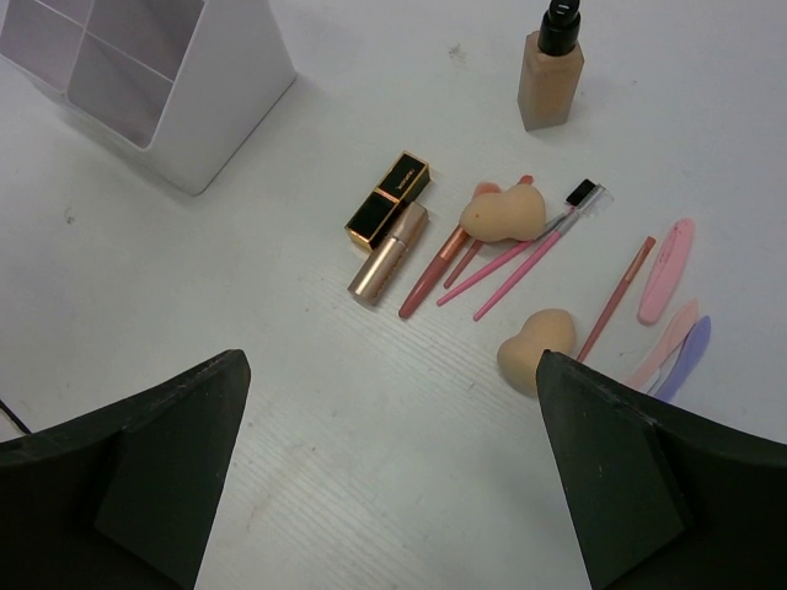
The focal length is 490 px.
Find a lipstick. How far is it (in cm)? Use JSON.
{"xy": [378, 269], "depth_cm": 33.3}
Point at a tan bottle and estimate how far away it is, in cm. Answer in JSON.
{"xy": [553, 62], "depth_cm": 30.4}
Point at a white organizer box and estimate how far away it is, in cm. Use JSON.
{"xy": [178, 79], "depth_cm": 31.4}
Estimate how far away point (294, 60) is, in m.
0.42
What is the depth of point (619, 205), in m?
0.34
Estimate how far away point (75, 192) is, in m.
0.42
